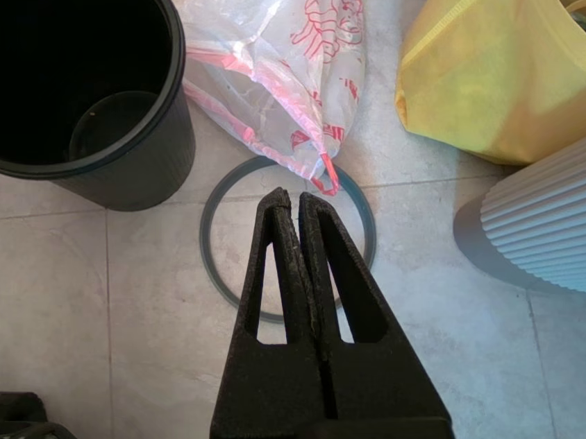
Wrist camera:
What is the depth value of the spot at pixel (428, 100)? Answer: 629 mm
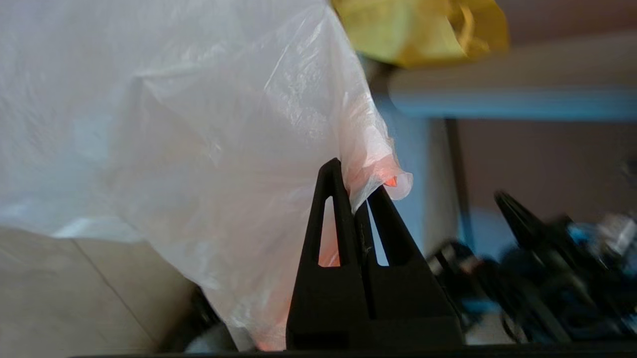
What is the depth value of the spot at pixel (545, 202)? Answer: 1122 mm
